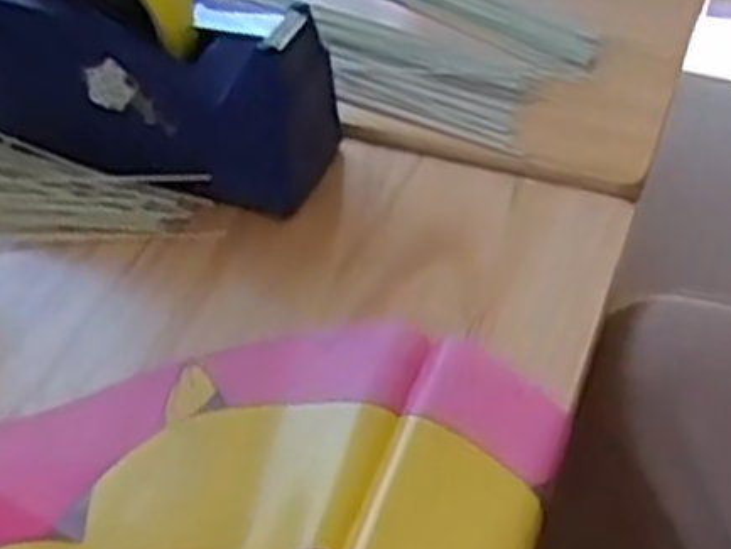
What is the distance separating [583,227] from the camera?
645 millimetres

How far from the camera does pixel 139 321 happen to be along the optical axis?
0.627 metres

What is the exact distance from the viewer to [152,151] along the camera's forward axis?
25.41 inches

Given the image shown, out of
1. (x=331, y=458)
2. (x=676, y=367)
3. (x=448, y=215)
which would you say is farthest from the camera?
(x=448, y=215)

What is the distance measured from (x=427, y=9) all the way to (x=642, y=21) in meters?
0.133

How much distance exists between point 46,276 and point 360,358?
0.172m

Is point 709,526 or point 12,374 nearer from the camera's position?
point 709,526

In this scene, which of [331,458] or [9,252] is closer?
[331,458]

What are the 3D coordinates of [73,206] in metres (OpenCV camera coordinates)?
(-0.149, -0.035, 0.636)

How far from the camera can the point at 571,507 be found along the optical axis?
0.593 meters

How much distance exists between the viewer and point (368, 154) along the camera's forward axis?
0.684 metres

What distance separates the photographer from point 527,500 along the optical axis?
0.514 metres

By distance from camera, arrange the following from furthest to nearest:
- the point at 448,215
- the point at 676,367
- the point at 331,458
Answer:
the point at 448,215
the point at 676,367
the point at 331,458

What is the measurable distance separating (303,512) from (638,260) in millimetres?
939

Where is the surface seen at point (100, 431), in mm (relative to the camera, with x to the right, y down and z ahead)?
(-116, 68, 549)

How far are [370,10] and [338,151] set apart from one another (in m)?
0.118

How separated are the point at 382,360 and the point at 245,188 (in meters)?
0.134

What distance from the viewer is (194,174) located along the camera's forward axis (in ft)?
2.108

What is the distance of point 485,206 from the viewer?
0.652 meters

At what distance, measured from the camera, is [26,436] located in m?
0.557

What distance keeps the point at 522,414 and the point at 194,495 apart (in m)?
0.146

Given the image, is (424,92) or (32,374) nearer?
(32,374)

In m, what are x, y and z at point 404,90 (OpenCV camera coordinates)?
(0.022, -0.105, 0.701)
